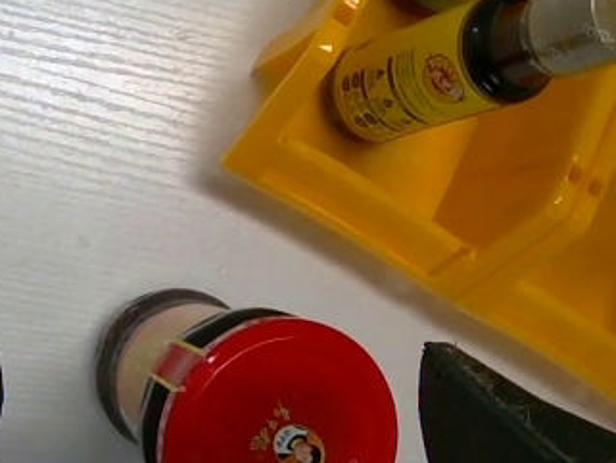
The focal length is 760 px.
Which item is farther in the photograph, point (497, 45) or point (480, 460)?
point (497, 45)

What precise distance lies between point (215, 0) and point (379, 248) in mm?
126

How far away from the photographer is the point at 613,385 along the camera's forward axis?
0.370 m

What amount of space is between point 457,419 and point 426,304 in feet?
0.806

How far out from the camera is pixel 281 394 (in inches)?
7.50

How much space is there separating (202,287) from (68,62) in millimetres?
108

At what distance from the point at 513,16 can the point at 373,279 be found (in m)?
0.150

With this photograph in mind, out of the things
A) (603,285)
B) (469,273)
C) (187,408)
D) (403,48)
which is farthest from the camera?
(603,285)

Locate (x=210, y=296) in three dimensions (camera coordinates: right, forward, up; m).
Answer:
(-0.039, 0.299, -0.026)

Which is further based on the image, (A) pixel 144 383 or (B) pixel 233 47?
(B) pixel 233 47

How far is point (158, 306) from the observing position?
28.2 centimetres

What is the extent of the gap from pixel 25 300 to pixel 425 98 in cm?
17.1

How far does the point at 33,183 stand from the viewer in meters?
0.293

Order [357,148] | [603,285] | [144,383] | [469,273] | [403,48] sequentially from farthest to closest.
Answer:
[603,285] → [357,148] → [469,273] → [403,48] → [144,383]

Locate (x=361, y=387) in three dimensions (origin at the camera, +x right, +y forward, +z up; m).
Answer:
(0.014, 0.200, -0.041)

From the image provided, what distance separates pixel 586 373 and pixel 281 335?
0.225 meters

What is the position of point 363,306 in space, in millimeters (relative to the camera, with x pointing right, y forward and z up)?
(25, 352, -35)

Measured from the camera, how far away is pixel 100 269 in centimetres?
30.3

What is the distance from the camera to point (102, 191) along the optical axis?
304 millimetres

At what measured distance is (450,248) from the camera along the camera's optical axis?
0.321 meters

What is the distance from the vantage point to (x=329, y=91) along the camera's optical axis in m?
0.339

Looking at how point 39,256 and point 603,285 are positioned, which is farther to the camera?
point 603,285

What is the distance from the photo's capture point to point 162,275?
0.314m
